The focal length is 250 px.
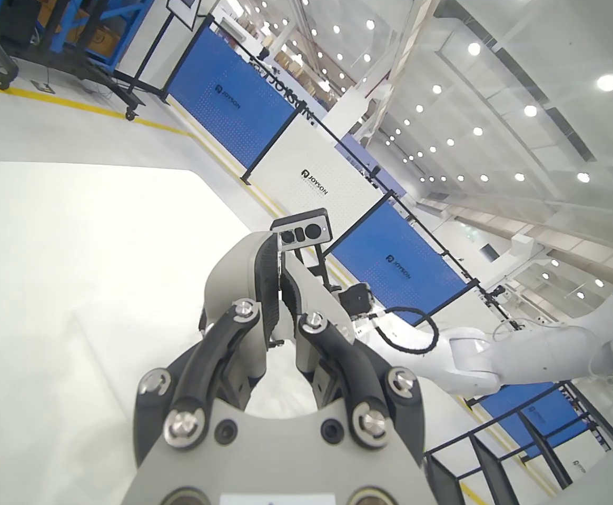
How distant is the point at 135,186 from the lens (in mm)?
437

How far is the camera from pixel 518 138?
16.407 ft

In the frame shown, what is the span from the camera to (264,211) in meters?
3.052

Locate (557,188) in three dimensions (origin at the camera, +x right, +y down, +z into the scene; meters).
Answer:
(5.121, -1.313, 5.164)

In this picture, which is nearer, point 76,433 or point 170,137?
point 76,433

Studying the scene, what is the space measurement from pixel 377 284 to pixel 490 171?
5079mm

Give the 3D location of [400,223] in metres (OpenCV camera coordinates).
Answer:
(1.166, -0.356, 3.230)

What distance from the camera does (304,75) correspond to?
20.759 ft

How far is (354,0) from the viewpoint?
4806 mm

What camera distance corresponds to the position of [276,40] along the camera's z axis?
5862 mm

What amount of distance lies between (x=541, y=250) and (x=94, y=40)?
316.47 inches

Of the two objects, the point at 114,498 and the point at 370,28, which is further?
the point at 370,28

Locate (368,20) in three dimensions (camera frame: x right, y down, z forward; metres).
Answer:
(1.271, -4.699, 5.027)

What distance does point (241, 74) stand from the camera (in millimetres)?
2839

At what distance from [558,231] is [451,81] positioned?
3862 mm

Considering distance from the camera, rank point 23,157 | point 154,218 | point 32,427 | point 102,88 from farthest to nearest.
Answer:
point 102,88 → point 23,157 → point 154,218 → point 32,427

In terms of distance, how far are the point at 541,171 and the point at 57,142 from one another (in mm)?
7400

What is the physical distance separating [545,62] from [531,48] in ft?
0.932

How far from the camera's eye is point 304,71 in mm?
6388

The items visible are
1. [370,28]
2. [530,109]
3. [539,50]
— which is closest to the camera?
[539,50]

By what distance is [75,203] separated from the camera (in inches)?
12.32

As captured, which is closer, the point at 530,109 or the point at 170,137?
the point at 170,137

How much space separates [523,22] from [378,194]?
10.463 ft
